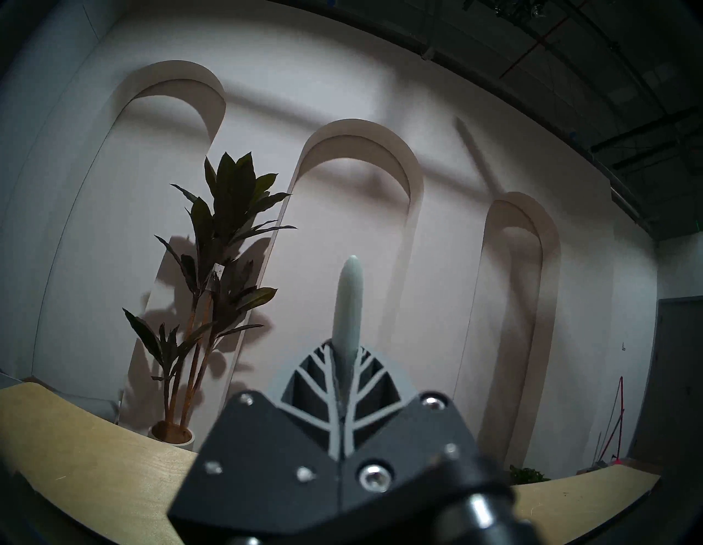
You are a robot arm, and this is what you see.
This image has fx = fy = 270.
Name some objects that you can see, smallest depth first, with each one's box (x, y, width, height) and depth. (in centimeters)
- green potted plant: [125, 153, 170, 291]; 118.9 cm
- small green plant: [510, 465, 40, 20]; 143.1 cm

